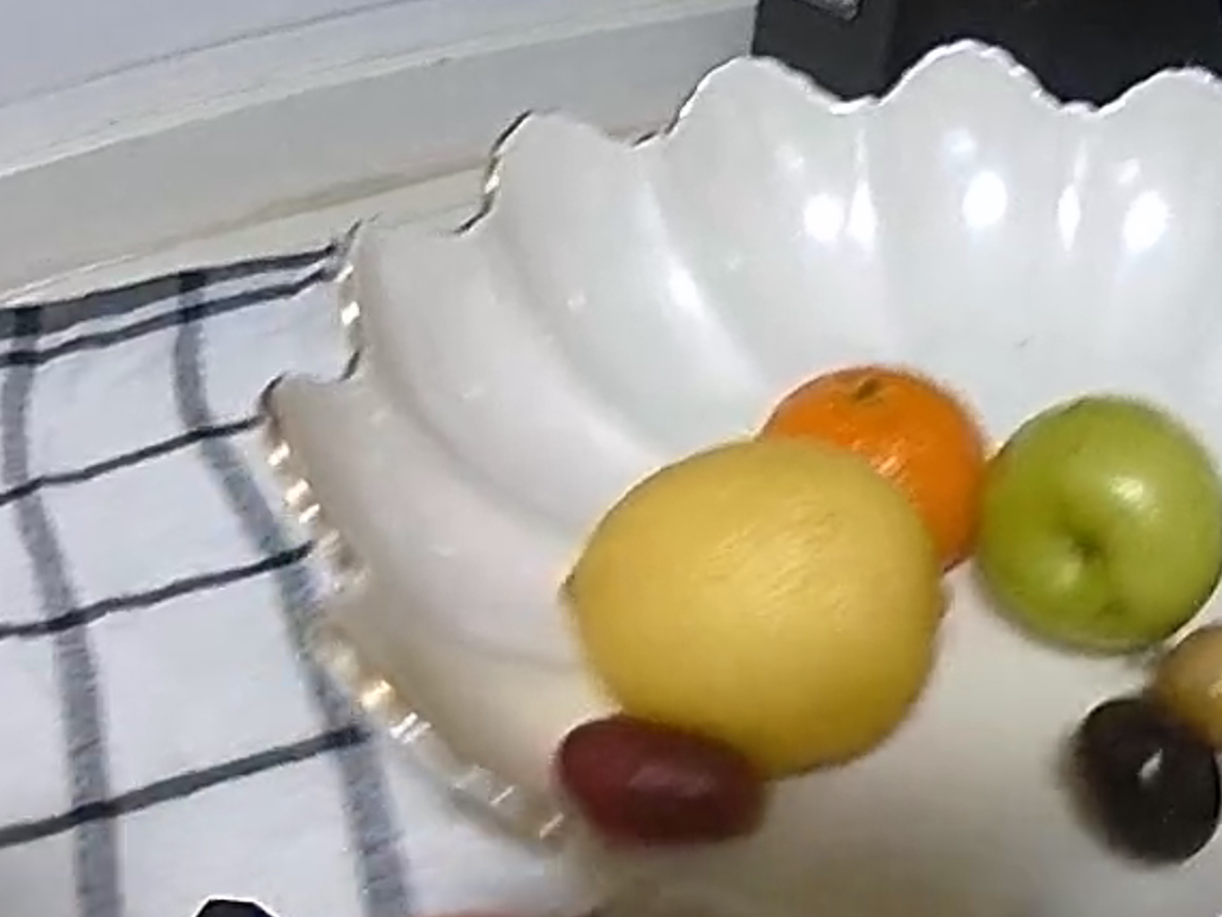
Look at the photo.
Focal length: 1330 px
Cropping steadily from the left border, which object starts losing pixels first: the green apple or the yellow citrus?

the yellow citrus

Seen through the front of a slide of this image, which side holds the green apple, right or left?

right

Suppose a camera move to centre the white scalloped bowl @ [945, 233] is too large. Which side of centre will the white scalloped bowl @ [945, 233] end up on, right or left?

left

